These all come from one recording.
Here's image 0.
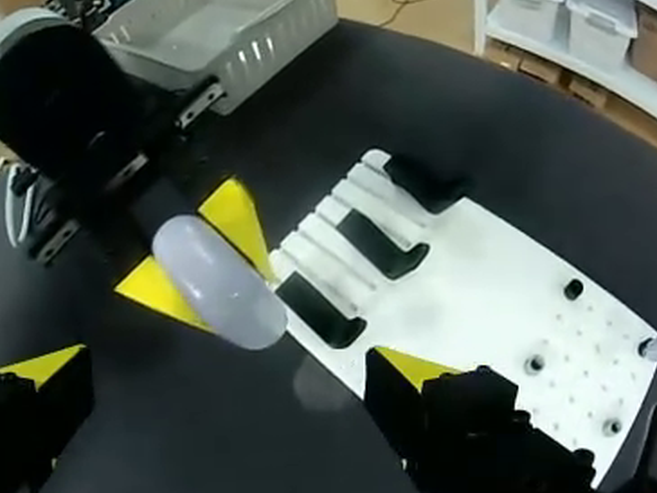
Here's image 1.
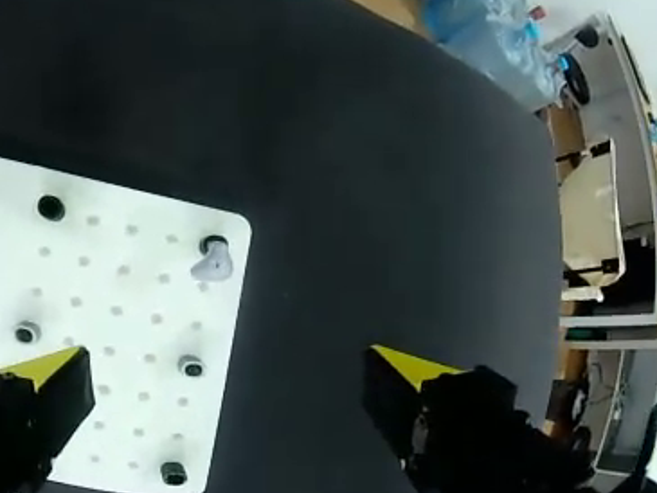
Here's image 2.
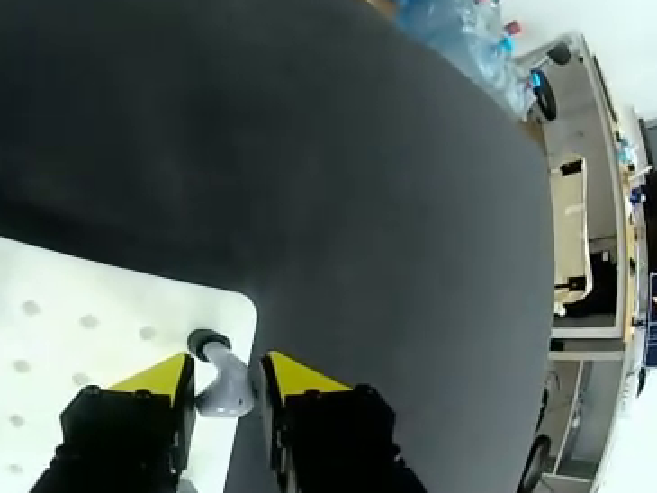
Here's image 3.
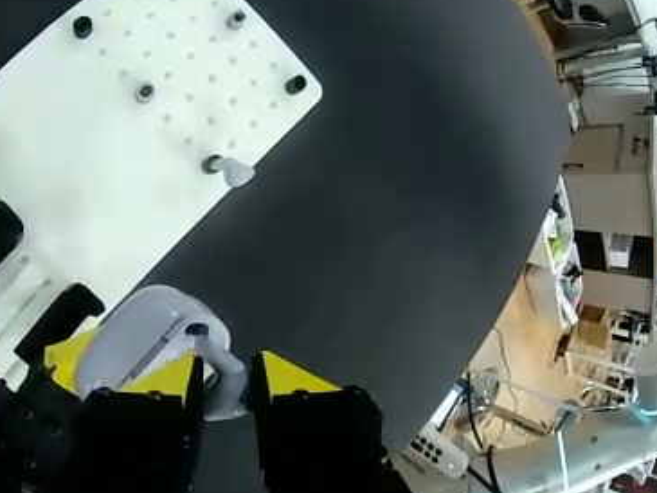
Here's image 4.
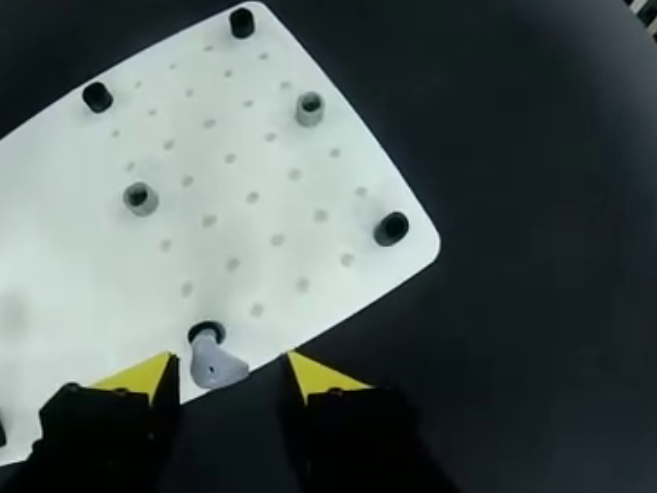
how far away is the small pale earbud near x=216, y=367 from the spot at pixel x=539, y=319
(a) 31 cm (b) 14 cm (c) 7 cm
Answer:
(b)
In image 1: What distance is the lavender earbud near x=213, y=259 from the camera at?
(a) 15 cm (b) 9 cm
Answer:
(a)
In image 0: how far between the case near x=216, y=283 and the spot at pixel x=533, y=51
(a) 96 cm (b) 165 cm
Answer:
(b)
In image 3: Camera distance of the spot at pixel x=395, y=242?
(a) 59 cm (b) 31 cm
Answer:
(b)
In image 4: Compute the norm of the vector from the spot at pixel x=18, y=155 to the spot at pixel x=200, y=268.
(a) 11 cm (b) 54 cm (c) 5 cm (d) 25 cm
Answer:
(a)
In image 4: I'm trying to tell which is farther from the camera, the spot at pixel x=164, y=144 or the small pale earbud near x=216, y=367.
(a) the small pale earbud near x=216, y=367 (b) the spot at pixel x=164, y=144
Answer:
(b)
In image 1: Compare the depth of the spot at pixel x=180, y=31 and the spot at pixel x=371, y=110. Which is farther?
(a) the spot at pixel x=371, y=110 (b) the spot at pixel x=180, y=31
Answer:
(a)
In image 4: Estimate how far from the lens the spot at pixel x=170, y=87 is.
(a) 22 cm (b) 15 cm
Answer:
(b)
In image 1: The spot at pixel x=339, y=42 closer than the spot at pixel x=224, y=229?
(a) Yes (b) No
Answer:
(b)
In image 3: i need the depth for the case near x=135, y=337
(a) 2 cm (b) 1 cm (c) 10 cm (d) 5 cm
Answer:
(c)
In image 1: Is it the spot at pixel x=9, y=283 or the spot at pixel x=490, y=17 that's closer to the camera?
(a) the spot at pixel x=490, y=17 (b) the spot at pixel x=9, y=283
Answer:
(b)
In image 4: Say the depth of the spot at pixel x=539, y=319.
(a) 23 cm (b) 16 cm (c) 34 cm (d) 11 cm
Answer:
(b)
